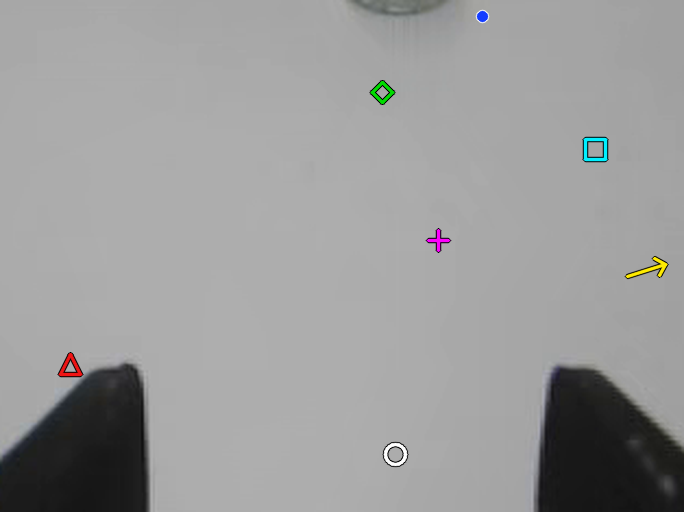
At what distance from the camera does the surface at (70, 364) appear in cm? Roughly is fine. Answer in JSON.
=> {"result_cm": 39}
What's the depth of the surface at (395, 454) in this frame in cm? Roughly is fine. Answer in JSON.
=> {"result_cm": 38}
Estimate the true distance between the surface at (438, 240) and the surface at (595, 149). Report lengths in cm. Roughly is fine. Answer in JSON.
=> {"result_cm": 9}
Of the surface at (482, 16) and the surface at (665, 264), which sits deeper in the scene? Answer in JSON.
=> {"result": "surface at (482, 16)"}
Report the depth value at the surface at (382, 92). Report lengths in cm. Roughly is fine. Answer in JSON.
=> {"result_cm": 48}
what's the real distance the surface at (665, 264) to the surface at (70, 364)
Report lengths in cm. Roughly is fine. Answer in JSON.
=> {"result_cm": 23}
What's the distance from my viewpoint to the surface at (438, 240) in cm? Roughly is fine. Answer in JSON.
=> {"result_cm": 43}
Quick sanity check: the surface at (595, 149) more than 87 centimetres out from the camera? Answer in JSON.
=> {"result": false}
